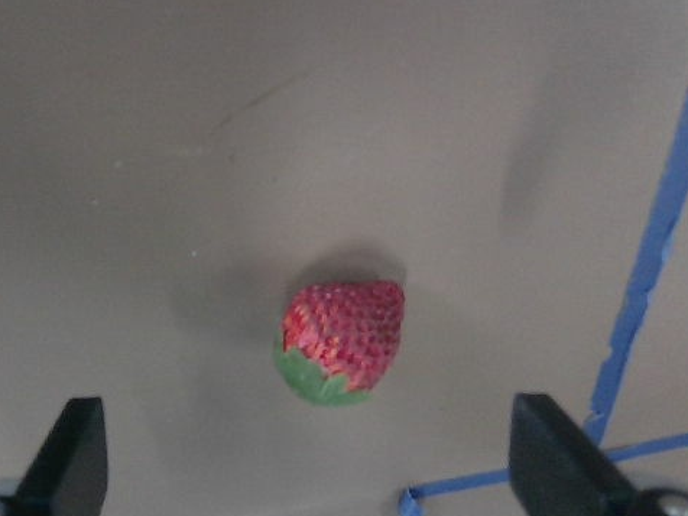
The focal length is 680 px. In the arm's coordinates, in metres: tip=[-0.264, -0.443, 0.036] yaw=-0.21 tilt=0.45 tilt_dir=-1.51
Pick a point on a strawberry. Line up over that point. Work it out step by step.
Strawberry: at (337, 346)
Going straight down, the gripper lands at: (292, 349)
Error right in the image ≈ 0.011 m
Error up in the image ≈ 0.003 m
Image right, in the arm's axes = (cos(yaw), sin(yaw)) = (cos(-0.21), sin(-0.21)) = (0.978, -0.208)
Image up, in the arm's axes = (-sin(yaw), cos(yaw)) = (0.208, 0.978)
Move = error right · image right + error up · image up = 0.011 · (0.978, -0.208) + 0.003 · (0.208, 0.978) = (0.011, 0.001) m
New position = tip + move = (-0.264, -0.443) + (0.011, 0.001) = (-0.253, -0.442) m
Length of the move = √(0.011² + 0.001²) = 0.011 m
Lined up already (within 0.02 m)? 0.011 < 0.02, so yes
